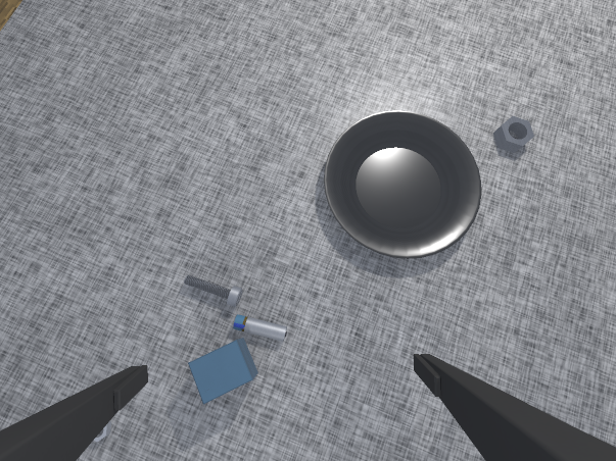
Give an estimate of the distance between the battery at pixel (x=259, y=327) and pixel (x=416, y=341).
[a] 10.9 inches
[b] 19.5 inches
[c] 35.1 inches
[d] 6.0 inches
[d] 6.0 inches
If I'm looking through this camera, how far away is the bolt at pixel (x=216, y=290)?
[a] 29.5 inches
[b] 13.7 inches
[b] 13.7 inches
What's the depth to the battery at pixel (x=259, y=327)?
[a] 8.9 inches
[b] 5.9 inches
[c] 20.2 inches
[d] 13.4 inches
[d] 13.4 inches
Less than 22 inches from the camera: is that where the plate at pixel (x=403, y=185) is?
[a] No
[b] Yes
[b] Yes
